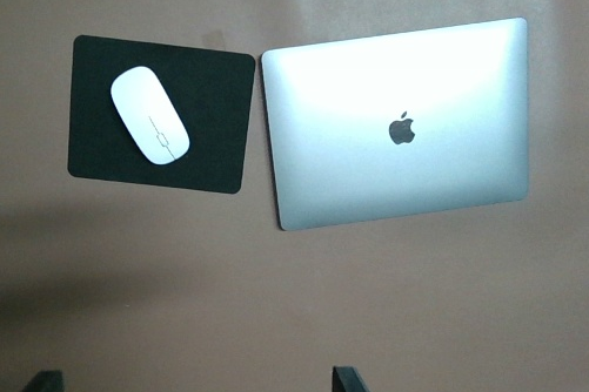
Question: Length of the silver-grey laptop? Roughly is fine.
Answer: Roughly 30 cm

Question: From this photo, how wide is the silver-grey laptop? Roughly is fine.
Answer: Roughly 21 cm

